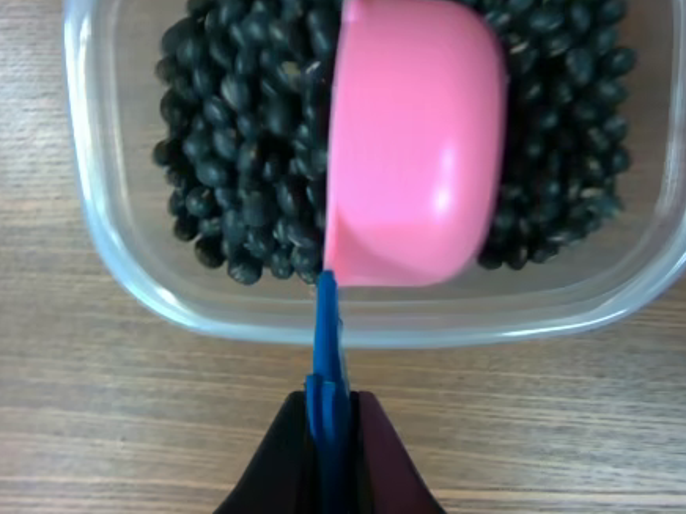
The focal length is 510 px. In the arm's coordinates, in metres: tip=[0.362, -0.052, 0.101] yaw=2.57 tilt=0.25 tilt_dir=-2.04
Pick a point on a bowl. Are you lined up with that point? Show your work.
Bowl: at (575, 294)
Spot straight below the gripper: (341, 268)
Offset right in the image ≈ 0.062 m
Offset up in the image ≈ 0.011 m, ignoring height (the point only appears below the landing spot because of the viewpoint)
Image right, in the arm's axes = (cos(yaw), sin(yaw)) = (cos(2.57), sin(2.57)) = (-0.841, 0.541)
Image up, in the arm's axes = (-sin(yaw), cos(yaw)) = (-0.541, -0.841)
Move = offset right * image right + offset up * image up = 0.062 * (-0.841, 0.541) + 0.011 * (-0.541, -0.841) = (-0.058, 0.024) m
New position = tip + move = (0.362, -0.052) + (-0.058, 0.024) = (0.304, -0.028) m
Distance to move = sqrt((-0.058)^2 + 0.024^2) = 0.063 m
Lined up (within 0.02 m)? 0.063 >= 0.02, so no
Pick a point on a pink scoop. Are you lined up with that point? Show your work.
Pink scoop: at (438, 76)
Spot straight below the gripper: (341, 268)
Offset right in the image ≈ 0.022 m
Offset up in the image ≈ 0.064 m
Image right, in the arm's axes = (cos(yaw), sin(yaw)) = (cos(2.57), sin(2.57)) = (-0.841, 0.541)
Image up, in the arm's axes = (-sin(yaw), cos(yaw)) = (-0.541, -0.841)
Move = offset right * image right + offset up * image up = 0.022 * (-0.841, 0.541) + 0.064 * (-0.541, -0.841) = (-0.053, -0.042) m
New position = tip + move = (0.362, -0.052) + (-0.053, -0.042) = (0.309, -0.094) m
Distance to move = sqrt((-0.053)^2 + (-0.042)^2) = 0.068 m
Lined up (within 0.02 m)? 0.068 >= 0.02, so no
